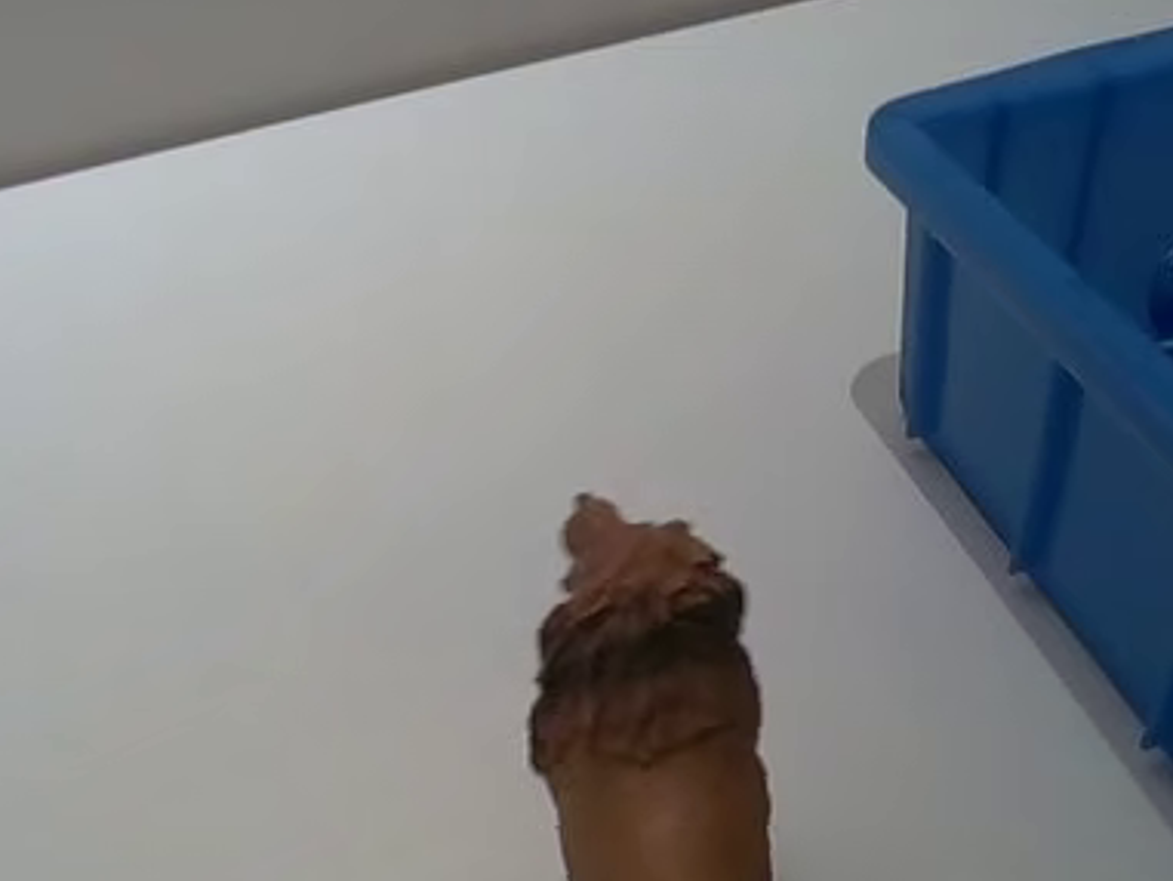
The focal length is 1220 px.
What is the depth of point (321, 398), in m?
0.303
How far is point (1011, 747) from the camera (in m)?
0.222
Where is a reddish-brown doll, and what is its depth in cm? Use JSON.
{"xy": [651, 716], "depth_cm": 16.6}
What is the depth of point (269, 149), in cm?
39.0
